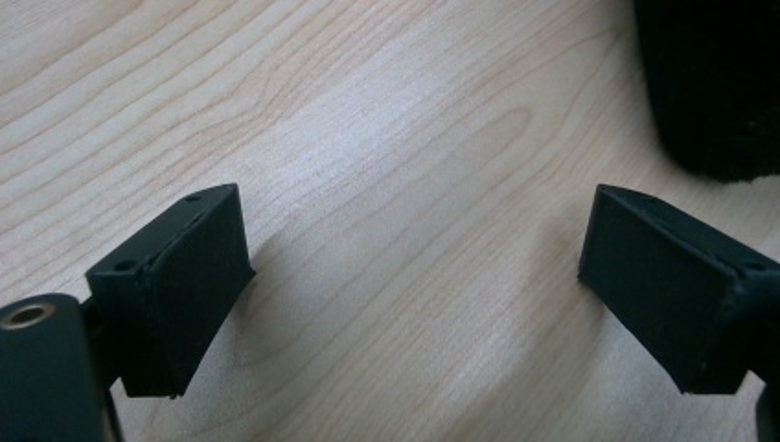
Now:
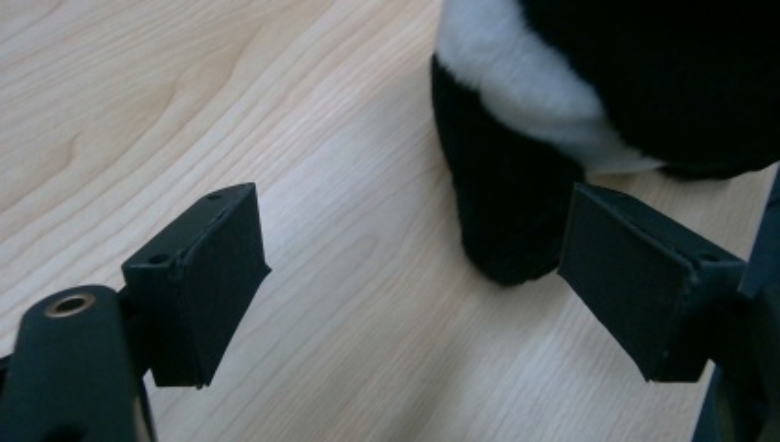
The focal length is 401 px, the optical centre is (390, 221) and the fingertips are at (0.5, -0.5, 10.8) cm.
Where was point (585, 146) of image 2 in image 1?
out of view
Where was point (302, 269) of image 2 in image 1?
[432, 145]
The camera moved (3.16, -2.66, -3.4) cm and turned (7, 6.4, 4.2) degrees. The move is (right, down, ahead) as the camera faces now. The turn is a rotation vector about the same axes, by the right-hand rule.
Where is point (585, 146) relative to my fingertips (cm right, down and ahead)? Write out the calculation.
In image 1: out of view, so can't triangulate
Depth ≈ 14.6 cm
Right of the camera = (x - centre x) · depth / focal length = (585 - 390) · 14.6 / 401 = 7.1 cm
Down from the camera = (y - centre y) · depth / focal length = (146 - 221) · 14.6 / 401 = -2.7 cm
From the fingertips = (right, down, depth) - fingertips = (7.1, -2.7, 14.6) - (0.5, -0.5, 10.8) = (6.6, -2.2, 3.8) cm
Is that point where the fingertips would close? no
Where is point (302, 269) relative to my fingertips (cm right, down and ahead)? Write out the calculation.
In image 1: (432, 145)
Lens distortion: small
With the camera's turn undone = (432, 145) rotated by (-7, -6.4, -4.2) degrees = (383, 194)
Parallax in x = 383 - 302 = 81 px
Pixels from centre = 383 - 390 = -7 px
Depth = (focal length · move right - pixels from centre · move ahead) / parallax = (401 · 3.16 - (-7) · (-3.4)) / 81 = (1267.16 - 23.8) / 81 = 1243.36 / 81 = 15.4 cm
Right of the camera = (x - centre x) · depth / focal length = (302 - 390) · 15.4 / 401 = -3.4 cm
Down from the camera = (y - centre y) · depth / focal length = (269 - 221) · 15.4 / 401 = 1.8 cm
From the fingertips = (right, down, depth) - fingertips = (-3.4, 1.8, 15.4) - (0.5, -0.5, 10.8) = (-3.9, 2.3, 4.6) cm
Is that point where the fingertips would close? no
